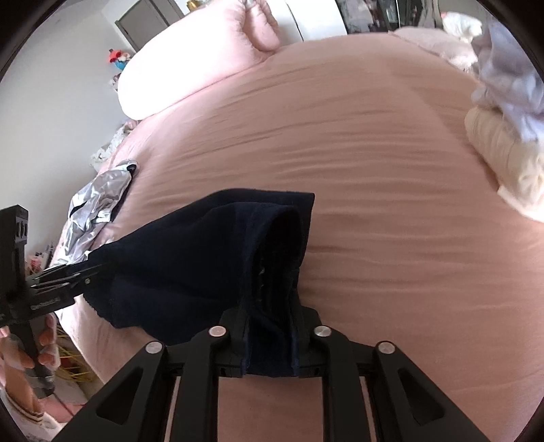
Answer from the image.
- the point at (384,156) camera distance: 16.9 centimeters.
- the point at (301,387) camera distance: 10.0 centimeters.
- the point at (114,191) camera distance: 35.0 centimeters.
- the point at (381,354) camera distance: 6.0 centimeters.
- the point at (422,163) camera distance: 14.9 centimeters.
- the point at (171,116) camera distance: 60.3 centimeters.
